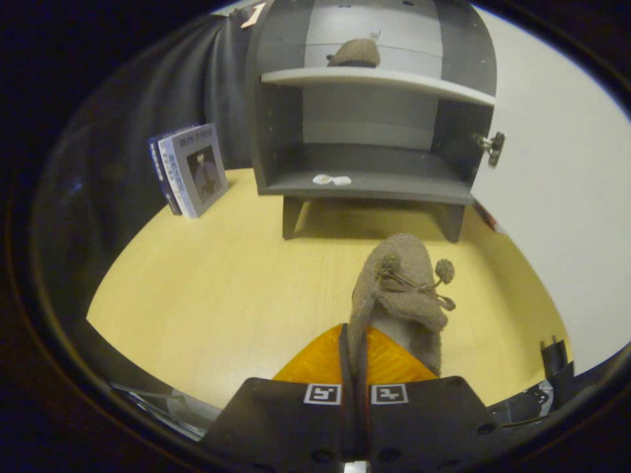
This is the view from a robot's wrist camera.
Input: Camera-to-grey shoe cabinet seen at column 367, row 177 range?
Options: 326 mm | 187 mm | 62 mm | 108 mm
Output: 326 mm
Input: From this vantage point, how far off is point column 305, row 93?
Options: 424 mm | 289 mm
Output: 424 mm
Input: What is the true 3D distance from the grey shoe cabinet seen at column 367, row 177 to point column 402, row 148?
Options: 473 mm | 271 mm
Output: 271 mm
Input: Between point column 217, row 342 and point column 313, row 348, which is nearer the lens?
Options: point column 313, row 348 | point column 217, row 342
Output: point column 313, row 348
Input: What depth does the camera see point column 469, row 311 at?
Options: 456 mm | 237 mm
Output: 237 mm
